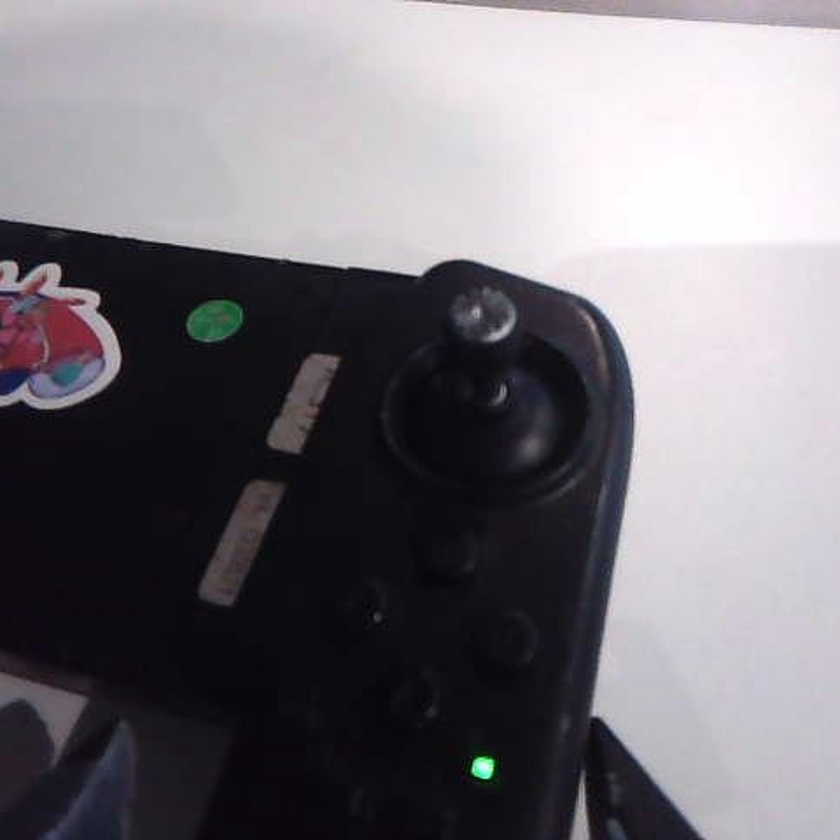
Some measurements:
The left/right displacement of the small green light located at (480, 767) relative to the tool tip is 1.5 centimetres right.
